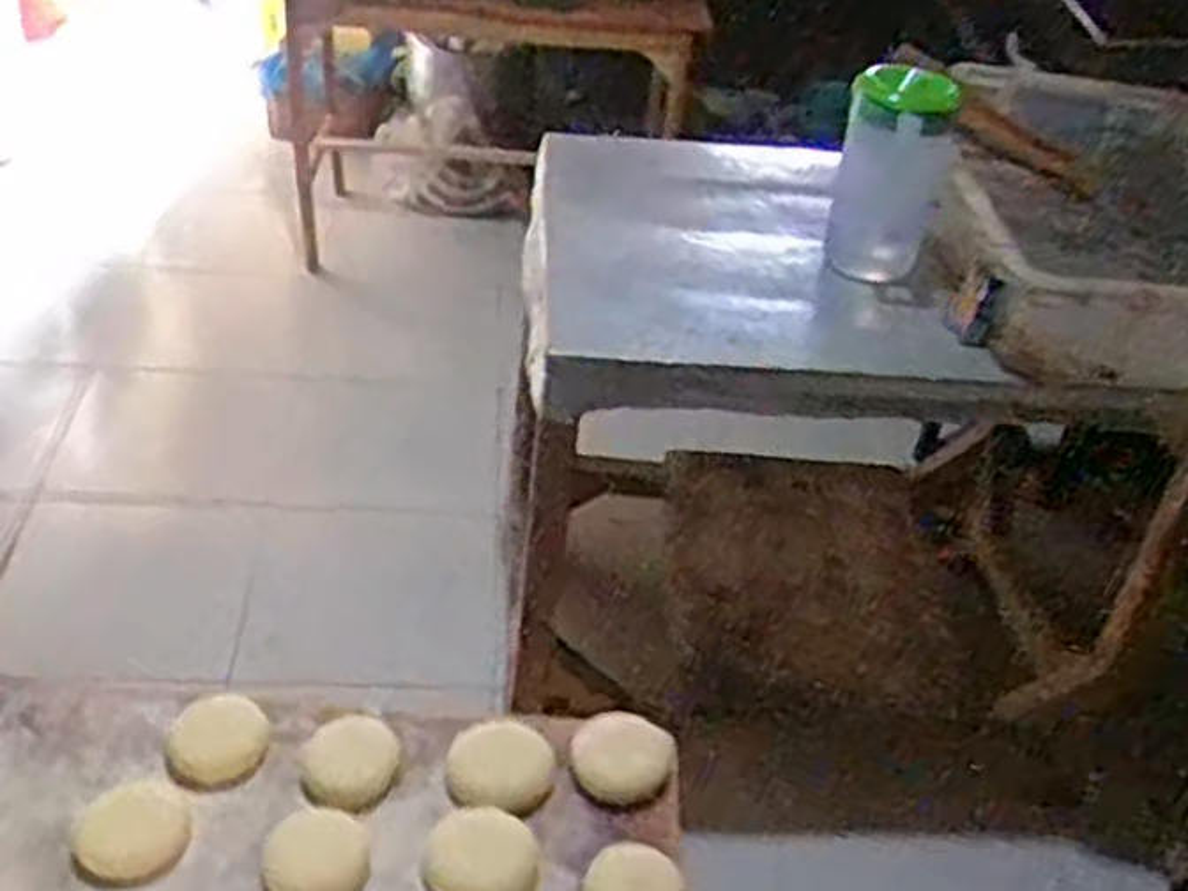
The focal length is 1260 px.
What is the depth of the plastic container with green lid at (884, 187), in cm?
151.2
